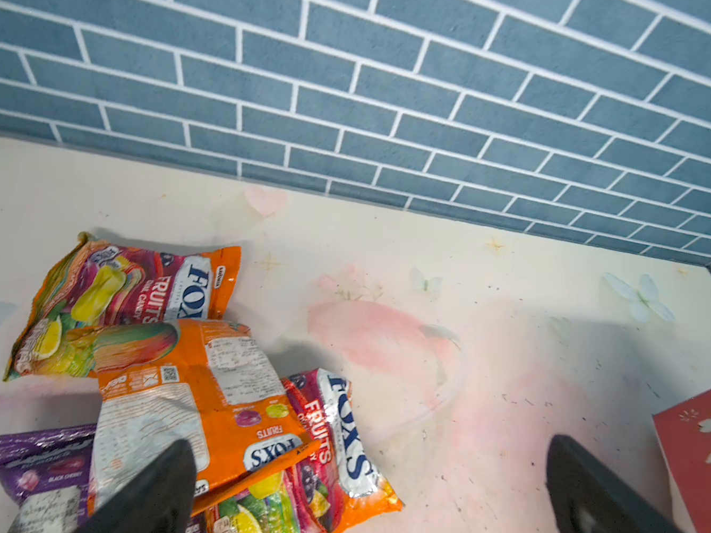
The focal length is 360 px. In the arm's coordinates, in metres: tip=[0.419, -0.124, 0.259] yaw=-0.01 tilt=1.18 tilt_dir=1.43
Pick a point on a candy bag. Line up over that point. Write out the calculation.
Candy bag: at (112, 284)
Spot straight below the gripper: (274, 525)
Offset right in the picture ~ -0.161 m
Offset up in the picture ~ 0.152 m
Picture right, in the arm's axes = (cos(yaw), sin(yaw)) = (cos(-0.01), sin(-0.01)) = (1.000, -0.010)
Picture up, in the arm's axes = (-sin(yaw), cos(yaw)) = (0.010, 1.000)
Move = offset right * picture right + offset up * picture up = -0.161 * (1.000, -0.010) + 0.152 * (0.010, 1.000) = (-0.159, 0.154) m
New position = tip + move = (0.419, -0.124) + (-0.159, 0.154) = (0.260, 0.030) m
Distance to move = sqrt((-0.159)**2 + 0.154**2) = 0.221 m
Lined up already (within 0.02 m)? 0.221 >= 0.02, so no
